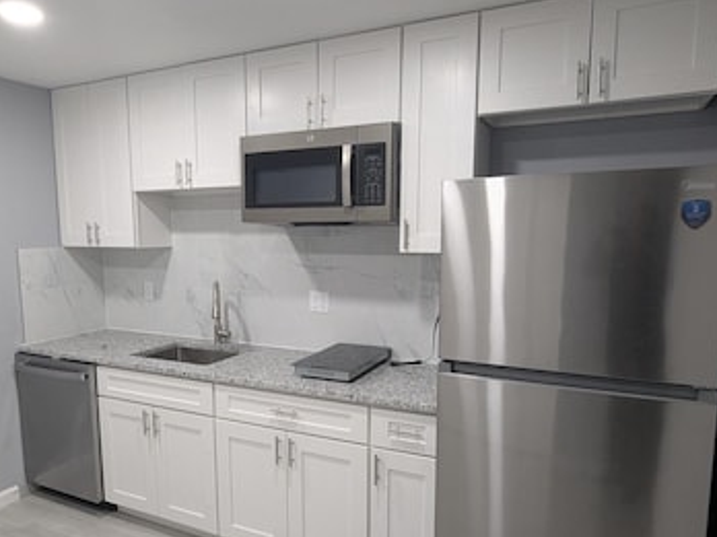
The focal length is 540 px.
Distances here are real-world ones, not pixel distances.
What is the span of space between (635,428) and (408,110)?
1446 millimetres

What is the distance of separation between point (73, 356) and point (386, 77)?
2.13m

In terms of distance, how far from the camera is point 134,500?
2708 millimetres

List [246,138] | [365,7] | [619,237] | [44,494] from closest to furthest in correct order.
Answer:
1. [619,237]
2. [365,7]
3. [246,138]
4. [44,494]

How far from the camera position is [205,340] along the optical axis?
3197 mm

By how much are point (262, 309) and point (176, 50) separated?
1.39m

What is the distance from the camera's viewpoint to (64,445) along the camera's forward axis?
2.83m

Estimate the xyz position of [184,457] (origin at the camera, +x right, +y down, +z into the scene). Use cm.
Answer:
(-87, 94, 256)

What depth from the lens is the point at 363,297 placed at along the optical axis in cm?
277

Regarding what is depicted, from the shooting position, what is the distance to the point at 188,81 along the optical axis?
275 centimetres

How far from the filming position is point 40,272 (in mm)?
3079

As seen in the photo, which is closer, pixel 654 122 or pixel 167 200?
pixel 654 122

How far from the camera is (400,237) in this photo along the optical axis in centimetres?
240

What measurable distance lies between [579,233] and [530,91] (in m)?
0.74

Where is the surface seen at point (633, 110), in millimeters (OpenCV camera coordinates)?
(1053, -609, 2255)

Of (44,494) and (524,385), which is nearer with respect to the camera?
(524,385)

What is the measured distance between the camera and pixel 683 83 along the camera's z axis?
1.95m

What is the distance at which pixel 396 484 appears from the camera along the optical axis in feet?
7.00

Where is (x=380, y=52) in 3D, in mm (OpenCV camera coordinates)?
(77, -903, 2353)

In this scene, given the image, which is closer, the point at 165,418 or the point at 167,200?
the point at 165,418

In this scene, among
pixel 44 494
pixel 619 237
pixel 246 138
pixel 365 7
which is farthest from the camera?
pixel 44 494

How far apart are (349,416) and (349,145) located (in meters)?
1.14

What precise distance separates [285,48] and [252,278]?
1.21 m
